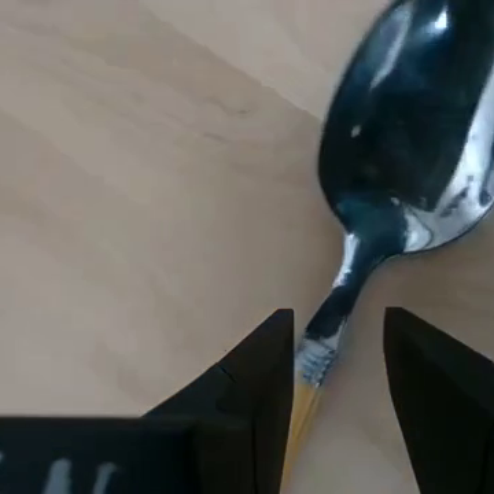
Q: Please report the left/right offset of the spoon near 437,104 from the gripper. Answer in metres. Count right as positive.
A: +0.019
